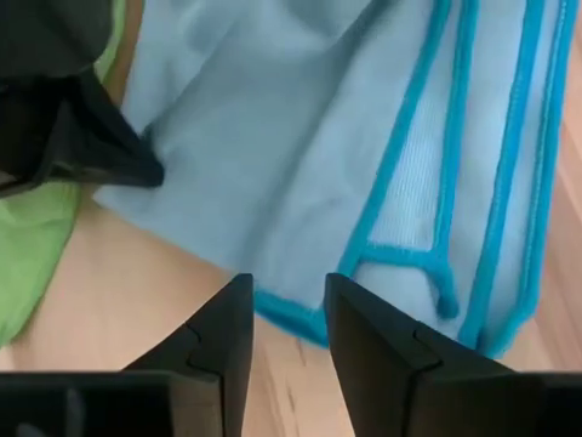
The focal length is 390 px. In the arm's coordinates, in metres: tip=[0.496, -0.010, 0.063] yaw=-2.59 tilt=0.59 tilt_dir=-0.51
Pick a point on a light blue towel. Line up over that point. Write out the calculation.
Light blue towel: at (348, 120)
Spot straight below the gripper: (329, 285)
Gap right in the picture ≈ 0.011 m
Gap up in the picture ≈ 0.072 m
Picture right, in the arm's axes = (cos(yaw), sin(yaw)) = (cos(-2.59), sin(-2.59)) = (-0.852, -0.524)
Picture up, in the arm's axes = (-sin(yaw), cos(yaw)) = (0.524, -0.852)
Move = gap right × picture right + gap up × picture up = 0.011 × (-0.852, -0.524) + 0.072 × (0.524, -0.852) = (0.028, -0.067) m
New position = tip + move = (0.496, -0.010) + (0.028, -0.067) = (0.524, -0.077) m
Distance to move = √(0.028² + (-0.067)²) = 0.073 m
Already lined up (within 0.02 m)? 0.073 ≥ 0.02, so no
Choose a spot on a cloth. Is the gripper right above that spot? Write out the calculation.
Cloth: at (13, 231)
Spot straight below the gripper: (329, 285)
Gap right in the picture ≈ -0.174 m
Gap up in the picture ≈ 0.030 m
Picture right, in the arm's axes = (cos(yaw), sin(yaw)) = (cos(-2.59), sin(-2.59)) = (-0.852, -0.524)
Picture up, in the arm's axes = (-sin(yaw), cos(yaw)) = (0.524, -0.852)
Move = gap right × picture right + gap up × picture up = -0.174 × (-0.852, -0.524) + 0.030 × (0.524, -0.852) = (0.164, 0.066) m
New position = tip + move = (0.496, -0.010) + (0.164, 0.066) = (0.660, 0.056) m
Distance to move = √(0.164² + 0.066²) = 0.177 m
Lined up (within 0.02 m)? 0.177 ≥ 0.02, so no
